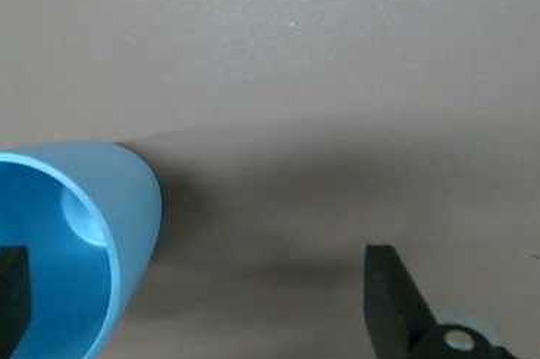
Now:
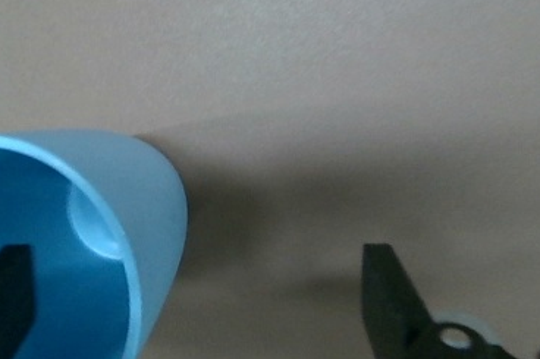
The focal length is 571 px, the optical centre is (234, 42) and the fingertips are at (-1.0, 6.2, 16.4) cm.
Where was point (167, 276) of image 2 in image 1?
[142, 257]
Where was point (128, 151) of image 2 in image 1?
[113, 159]
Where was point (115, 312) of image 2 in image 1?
[97, 294]
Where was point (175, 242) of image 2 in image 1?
[150, 233]
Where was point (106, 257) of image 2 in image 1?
[93, 245]
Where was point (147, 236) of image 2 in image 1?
[127, 230]
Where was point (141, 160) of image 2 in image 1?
[124, 165]
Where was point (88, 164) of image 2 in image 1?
[79, 172]
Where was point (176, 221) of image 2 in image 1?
[152, 216]
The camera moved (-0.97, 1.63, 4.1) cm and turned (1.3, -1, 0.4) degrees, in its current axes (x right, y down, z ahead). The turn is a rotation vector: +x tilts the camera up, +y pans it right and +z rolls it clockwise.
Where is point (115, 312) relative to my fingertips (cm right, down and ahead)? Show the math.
Match in image 1: (97, 294)
Lens distortion: small
Corrected for the turn = (97, 294) rotated by (-1.3, 1, -0.4) degrees = (108, 310)
Disparity in x = 108 - 115 = -7 px, too small to triangulate
Depth by eye ≈ 19.1 cm
Right of the camera = (x - centre x) * depth / focal length = (115 - 234) * 19.1 / 571 = -4.0 cm
Down from the camera = (y - centre y) * depth / focal length = (312 - 42) * 19.1 / 571 = 9.0 cm
From the fingertips = (right, down, depth) - fingertips = (-4.0, 9.0, 19.1) - (-1.0, 6.2, 16.4) = (-3.0, 2.8, 2.7) cm
Between the fingers? no
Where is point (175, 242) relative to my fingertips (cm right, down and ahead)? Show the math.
Match in image 1: (150, 233)
Lens distortion: small
Corrected for the turn = (150, 233) rotated by (-1.3, 1, -0.4) degrees = (161, 248)
Disparity in x = 161 - 175 = -14 px
Pixels from centre = 161 - 234 = -73 px
Depth = (focal length * move right - pixels from centre * move ahead) / disparity = (571 * (-0.97) - (-73) * 4.1) / (-14) = (-553.87 - (-299.3)) / (-14) = -254.57 / (-14) = 18.2 cm
Right of the camera = (x - centre x) * depth / focal length = (175 - 234) * 18.2 / 571 = -1.9 cm
Down from the camera = (y - centre y) * depth / focal length = (242 - 42) * 18.2 / 571 = 6.4 cm
From the fingertips = (right, down, depth) - fingertips = (-1.9, 6.4, 18.2) - (-1.0, 6.2, 16.4) = (-0.9, 0.2, 1.8) cm
Between the fingers? no
